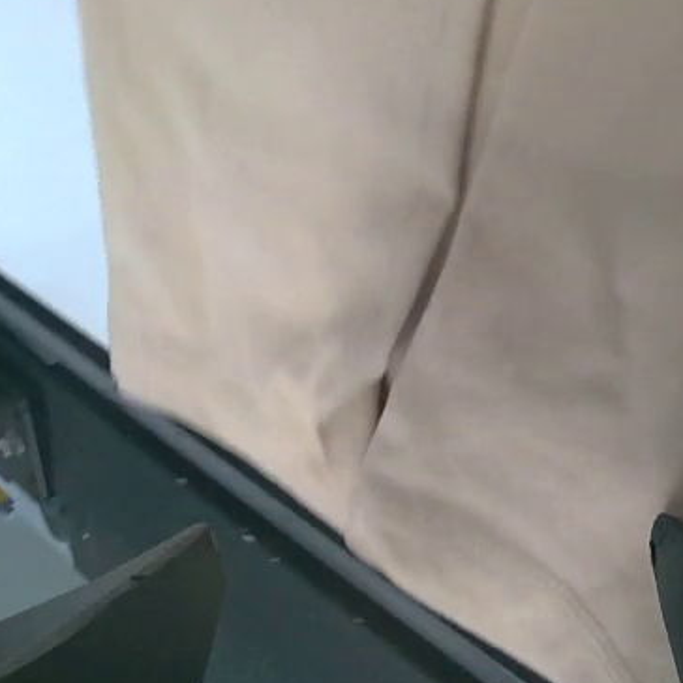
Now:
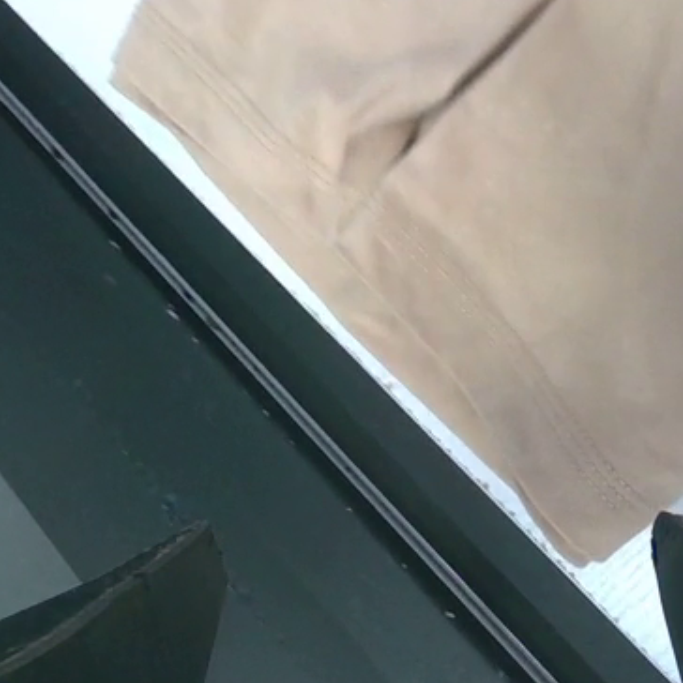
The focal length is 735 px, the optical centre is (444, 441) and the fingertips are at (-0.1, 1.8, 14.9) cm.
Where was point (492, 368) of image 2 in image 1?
[556, 623]
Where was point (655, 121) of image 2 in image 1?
[632, 332]
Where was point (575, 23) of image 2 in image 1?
[488, 252]
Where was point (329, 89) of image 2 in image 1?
[285, 367]
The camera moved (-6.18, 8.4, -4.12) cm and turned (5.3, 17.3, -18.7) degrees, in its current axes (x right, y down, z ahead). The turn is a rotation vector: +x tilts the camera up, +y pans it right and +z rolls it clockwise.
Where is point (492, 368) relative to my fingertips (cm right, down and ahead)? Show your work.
Same point in image 1: (556, 623)
Lens distortion: small
Corrected for the turn = (556, 623) rotated by (-5.3, -17.3, 18.7) degrees = (257, 690)
Parallax in y = 690 − 368 = 322 px
Pixels from centre = 690 − 441 = 249 px
Depth = (focal length × move down − pixels from centre × move ahead) / parallax = (735 × 8.4 − 249 × (-4.12)) / 322 = (6174 − (-1025.88)) / 322 = 7199.88 / 322 = 22.4 cm
Right of the camera = (x − centre x) × depth / focal length = (492 − 444) × 22.4 / 735 = 1.5 cm
Down from the camera = (y − centre y) × depth / focal length = (368 − 441) × 22.4 / 735 = -2.2 cm
From the fingertips = (right, down, depth) − fingertips = (1.5, -2.2, 22.4) − (-0.1, 1.8, 14.9) = (1.6, -4.0, 7.5) cm
If I closed now, would that point be between the fingertips? no
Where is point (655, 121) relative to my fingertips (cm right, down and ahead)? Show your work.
Same point in image 1: (632, 332)
Lens distortion: small
Corrected for the turn = (632, 332) rotated by (-5.3, -17.3, 18.7) degrees = (422, 431)
Parallax in y = 431 − 121 = 310 px
Pixels from centre = 431 − 441 = -10 px
Depth = (focal length × move down − pixels from centre × move ahead) / parallax = (735 × 8.4 − (-10) × (-4.12)) / 310 = (6174 − 41.2) / 310 = 6132.8 / 310 = 19.8 cm
Right of the camera = (x − centre x) × depth / focal length = (655 − 444) × 19.8 / 735 = 5.7 cm
Down from the camera = (y − centre y) × depth / focal length = (121 − 441) × 19.8 / 735 = -8.6 cm
From the fingertips = (right, down, depth) − fingertips = (5.7, -8.6, 19.8) − (-0.1, 1.8, 14.9) = (5.8, -10.4, 4.9) cm
If I closed now, would that point be between the fingertips? no
